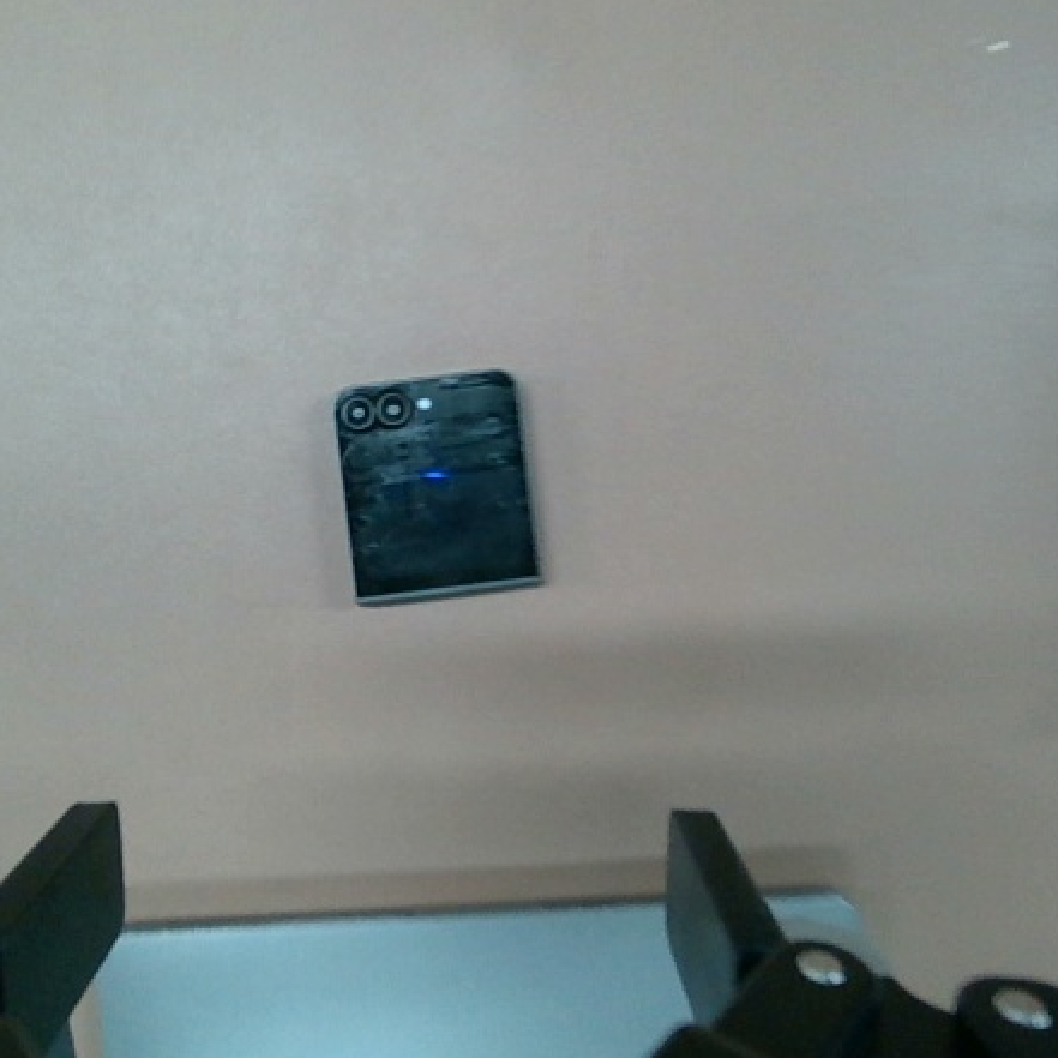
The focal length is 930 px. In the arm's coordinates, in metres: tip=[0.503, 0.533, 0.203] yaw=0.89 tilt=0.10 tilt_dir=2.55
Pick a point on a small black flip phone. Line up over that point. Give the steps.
Small black flip phone: at (437, 488)
Spot straight below the gripper: (437, 638)
Error right in the image ≈ 0.001 m
Error up in the image ≈ 0.060 m
Image right, in the arm's axes = (cos(yaw), sin(yaw)) = (cos(0.89), sin(0.89)) = (0.629, 0.777)
Image up, in the arm's axes = (-sin(yaw), cos(yaw)) = (-0.777, 0.629)
Move = error right × image right + error up × image up = 0.001 × (0.629, 0.777) + 0.060 × (-0.777, 0.629) = (-0.046, 0.039) m
New position = tip + move = (0.503, 0.533) + (-0.046, 0.039) = (0.457, 0.572) m
Distance to move = √((-0.046)² + 0.039²) = 0.060 m
Lined up before moving (within 0.02 m)? 0.060 ≥ 0.02, so no
